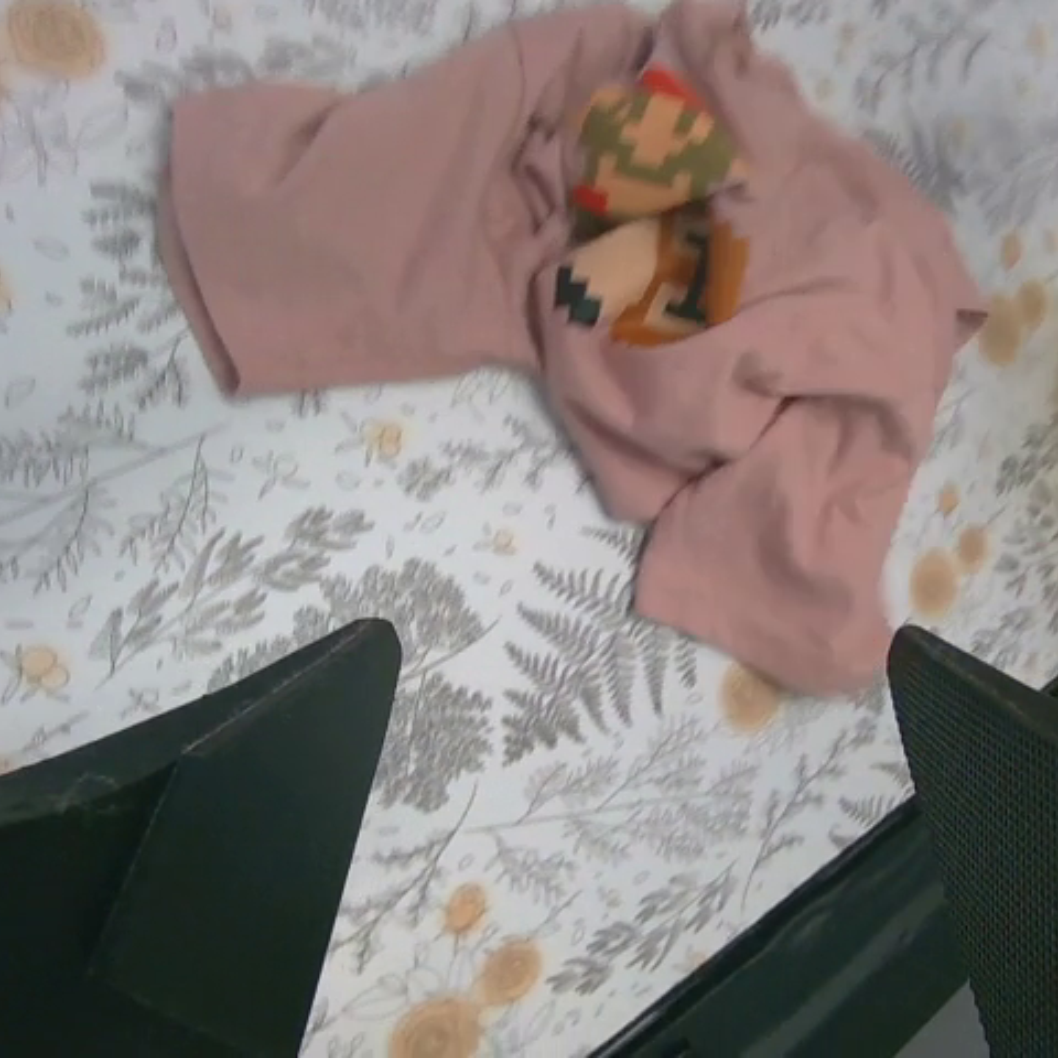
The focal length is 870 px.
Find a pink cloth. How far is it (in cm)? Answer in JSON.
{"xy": [369, 236], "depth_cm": 34.7}
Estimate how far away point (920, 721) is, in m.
0.13
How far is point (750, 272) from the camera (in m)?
0.39
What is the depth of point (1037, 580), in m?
0.57
